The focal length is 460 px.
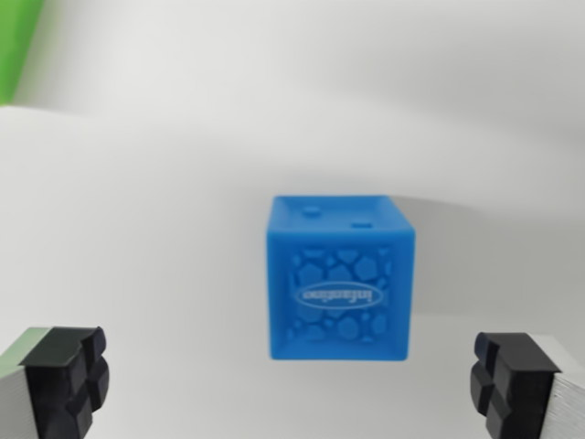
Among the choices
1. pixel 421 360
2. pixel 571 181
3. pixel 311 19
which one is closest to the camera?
pixel 311 19

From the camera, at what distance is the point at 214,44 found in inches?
7.80

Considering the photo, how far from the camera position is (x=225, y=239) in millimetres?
223

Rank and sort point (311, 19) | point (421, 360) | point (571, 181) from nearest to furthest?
point (311, 19) → point (571, 181) → point (421, 360)

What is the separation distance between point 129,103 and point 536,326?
0.736ft

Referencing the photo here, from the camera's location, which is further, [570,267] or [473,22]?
[570,267]

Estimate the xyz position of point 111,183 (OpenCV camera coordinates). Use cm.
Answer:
(-8.7, -1.7, 21.5)

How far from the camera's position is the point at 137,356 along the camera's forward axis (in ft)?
0.793

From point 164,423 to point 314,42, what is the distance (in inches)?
8.29

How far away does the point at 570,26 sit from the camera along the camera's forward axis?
0.197 m

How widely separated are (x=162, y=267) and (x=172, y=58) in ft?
0.320

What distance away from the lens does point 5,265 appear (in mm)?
227

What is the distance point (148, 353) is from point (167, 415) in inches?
1.54

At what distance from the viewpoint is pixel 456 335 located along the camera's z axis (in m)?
0.239

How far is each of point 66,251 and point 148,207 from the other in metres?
0.047

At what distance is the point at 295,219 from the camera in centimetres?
18.1

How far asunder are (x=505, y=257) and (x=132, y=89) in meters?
0.190

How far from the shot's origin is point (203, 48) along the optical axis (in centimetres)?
19.9

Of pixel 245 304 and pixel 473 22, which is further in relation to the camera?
pixel 245 304

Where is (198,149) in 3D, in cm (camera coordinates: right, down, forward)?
(-4.6, -3.2, 21.1)

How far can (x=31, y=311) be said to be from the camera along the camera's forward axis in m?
0.234

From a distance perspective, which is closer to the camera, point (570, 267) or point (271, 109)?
point (271, 109)

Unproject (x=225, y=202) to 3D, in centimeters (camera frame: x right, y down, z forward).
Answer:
(-3.5, -0.9, 21.8)
